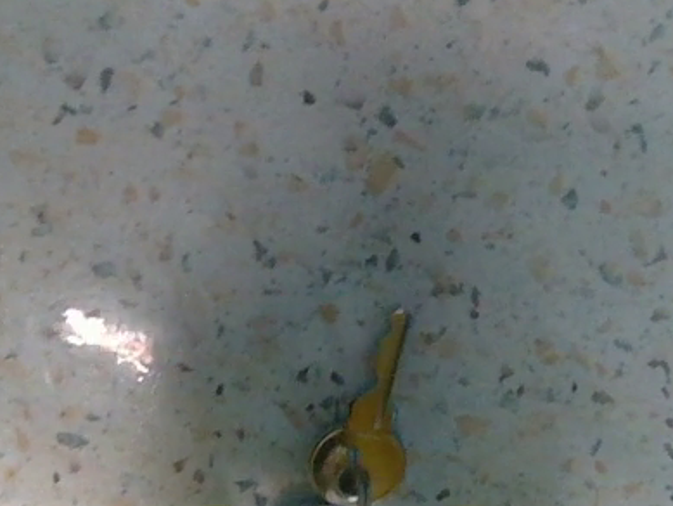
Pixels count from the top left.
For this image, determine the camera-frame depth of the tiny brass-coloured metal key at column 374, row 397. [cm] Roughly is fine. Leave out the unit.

9

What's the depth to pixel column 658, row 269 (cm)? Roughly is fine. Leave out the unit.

9

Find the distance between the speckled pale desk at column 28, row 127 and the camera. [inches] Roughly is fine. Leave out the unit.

3

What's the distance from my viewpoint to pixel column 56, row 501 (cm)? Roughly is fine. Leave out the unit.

10

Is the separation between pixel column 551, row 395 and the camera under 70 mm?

no

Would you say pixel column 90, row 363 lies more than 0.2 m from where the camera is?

no

